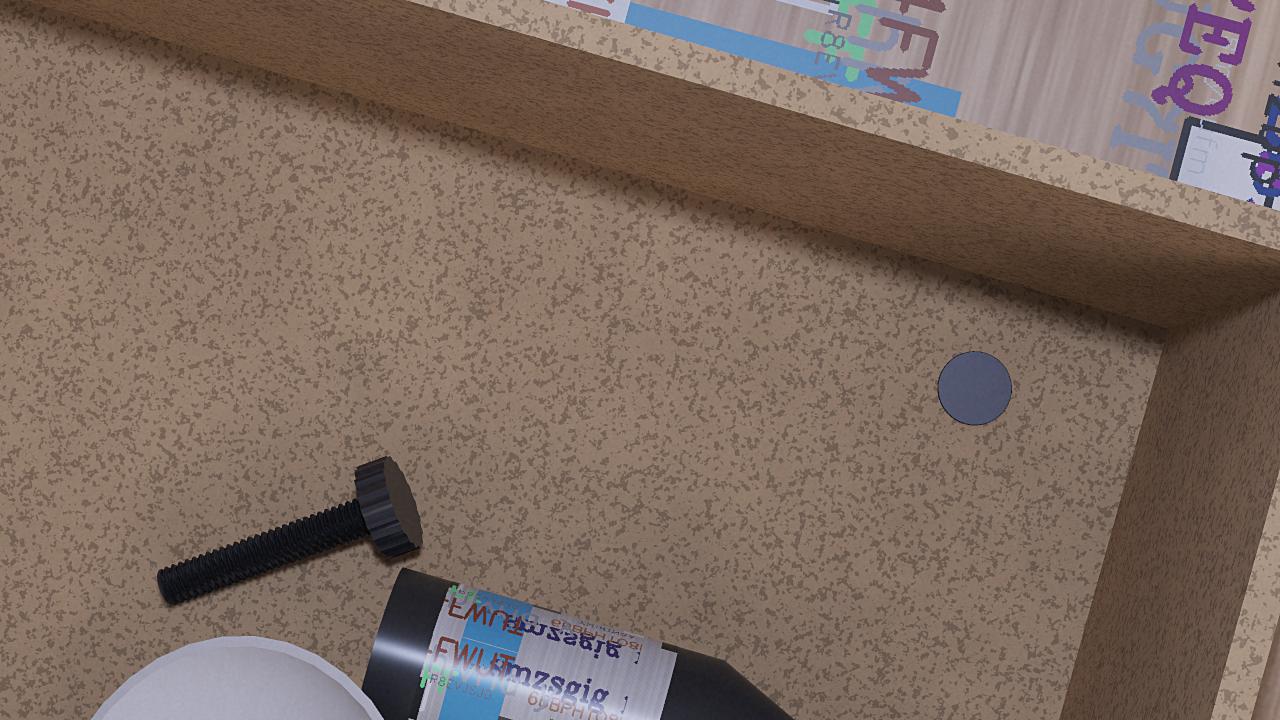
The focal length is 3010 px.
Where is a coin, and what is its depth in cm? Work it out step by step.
Position in the image: (974, 388)
Endpoints: (937, 388), (1011, 388)
Size in the image = 1011 - 937 = 74 px
Actual size ~ 2.2 cm
Depth = focal length * actual size / size in the image = 3010 * 2.2 / 74 = 89.5 cm
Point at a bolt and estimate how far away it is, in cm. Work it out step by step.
Position in the image: (307, 536)
Endpoints: (160, 590), (413, 498)
Size in the image = sqrt((413 - 160)**2 + (590 - 498)**2) = 269 px
Actual size ~ 8.0 cm
Depth = focal length * actual size / size in the image = 3010 * 8.0 / 269 = 89.5 cm
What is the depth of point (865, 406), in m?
0.902
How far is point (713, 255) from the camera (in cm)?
90.4
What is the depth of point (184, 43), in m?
0.901
